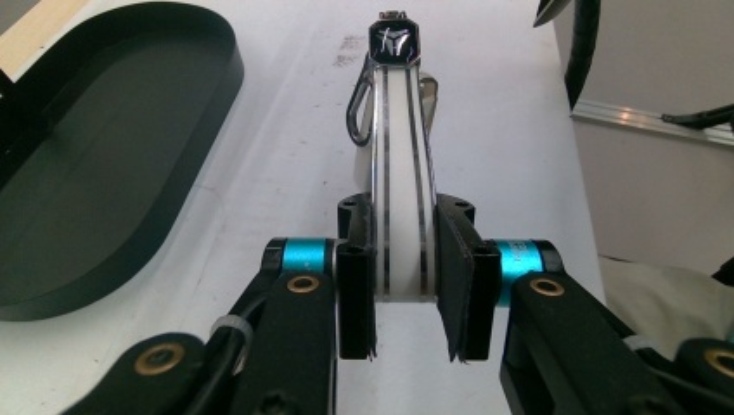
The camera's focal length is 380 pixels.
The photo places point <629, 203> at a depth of 101 centimetres.
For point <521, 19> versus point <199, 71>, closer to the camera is point <199, 71>.
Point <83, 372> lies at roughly 21 centimetres from the camera.
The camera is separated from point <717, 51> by 106 centimetres.
